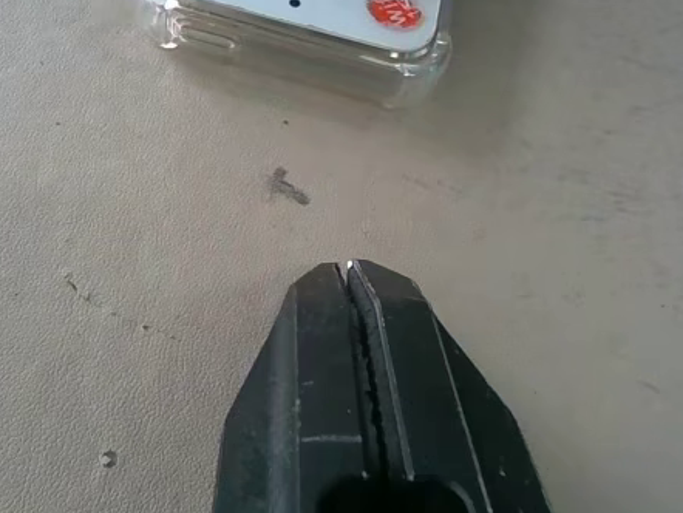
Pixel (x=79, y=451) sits 0.09 metres from the camera.
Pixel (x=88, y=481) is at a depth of 0.09 metres.
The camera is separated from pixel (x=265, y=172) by 0.11 metres.
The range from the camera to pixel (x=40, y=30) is 0.12 metres.
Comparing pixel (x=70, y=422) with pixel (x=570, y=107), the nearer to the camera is pixel (x=70, y=422).
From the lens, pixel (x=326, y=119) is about 0.12 metres away.
